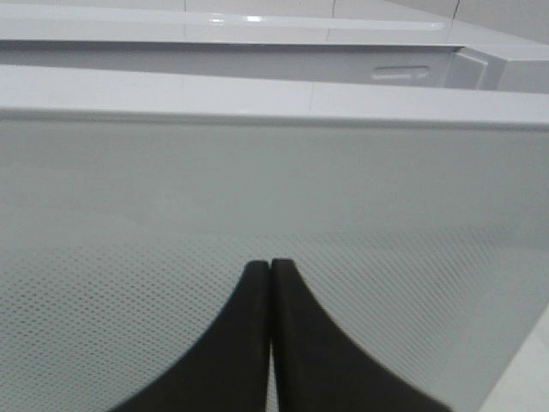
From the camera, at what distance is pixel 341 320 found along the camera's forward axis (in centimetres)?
15.8

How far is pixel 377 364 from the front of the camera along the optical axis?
0.071 m

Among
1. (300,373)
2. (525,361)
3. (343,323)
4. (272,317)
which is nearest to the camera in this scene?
(300,373)

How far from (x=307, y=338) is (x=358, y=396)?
0.064 feet

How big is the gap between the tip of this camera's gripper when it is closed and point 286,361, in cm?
4.8

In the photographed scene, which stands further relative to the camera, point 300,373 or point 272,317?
point 272,317

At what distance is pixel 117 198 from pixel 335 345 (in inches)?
2.85

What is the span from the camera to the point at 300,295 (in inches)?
3.77

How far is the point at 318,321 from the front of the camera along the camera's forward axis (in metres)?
0.085

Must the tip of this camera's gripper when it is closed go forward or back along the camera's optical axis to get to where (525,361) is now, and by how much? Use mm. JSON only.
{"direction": "forward", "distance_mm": 248}

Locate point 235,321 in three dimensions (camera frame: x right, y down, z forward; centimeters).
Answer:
(-0.8, 2.7, 8.5)

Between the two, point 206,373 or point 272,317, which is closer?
point 206,373

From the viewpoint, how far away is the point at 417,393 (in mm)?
61

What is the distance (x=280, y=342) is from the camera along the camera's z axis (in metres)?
0.087

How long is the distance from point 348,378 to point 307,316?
0.022 m

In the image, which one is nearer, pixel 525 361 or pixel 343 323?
pixel 343 323

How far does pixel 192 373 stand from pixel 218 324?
17 mm

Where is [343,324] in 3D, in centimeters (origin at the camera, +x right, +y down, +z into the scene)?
(2.6, 5.1, 15.9)

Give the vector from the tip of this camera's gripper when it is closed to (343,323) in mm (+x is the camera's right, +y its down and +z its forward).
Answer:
(27, 19, 38)

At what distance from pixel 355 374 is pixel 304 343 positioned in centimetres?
1.3

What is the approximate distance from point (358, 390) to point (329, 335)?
1.8 cm

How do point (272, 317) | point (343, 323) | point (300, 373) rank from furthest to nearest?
point (343, 323), point (272, 317), point (300, 373)

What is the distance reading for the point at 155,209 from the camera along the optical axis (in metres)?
0.121

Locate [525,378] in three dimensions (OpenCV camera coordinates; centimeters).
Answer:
(20.9, 15.9, 35.3)

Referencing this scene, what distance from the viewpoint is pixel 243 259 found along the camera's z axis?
13.6cm

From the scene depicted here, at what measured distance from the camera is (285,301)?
0.305 feet
